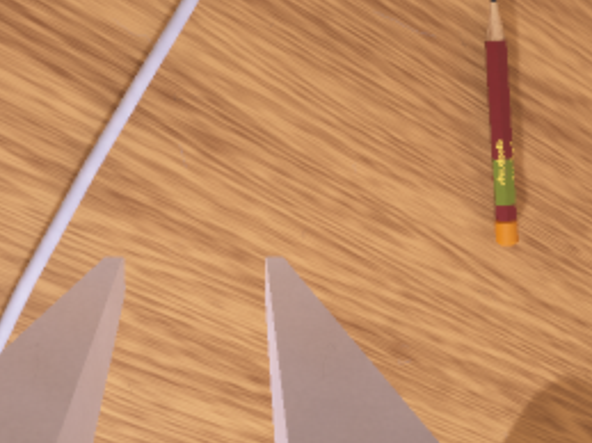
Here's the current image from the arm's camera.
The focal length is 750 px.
sensor-to-surface at x=510, y=393 distance: 348 millimeters
sensor-to-pencil @ x=501, y=129 distance: 310 millimeters
sensor-to-surface at x=197, y=33 distance: 263 millimeters
sensor-to-surface at x=572, y=272 distance: 349 millimeters
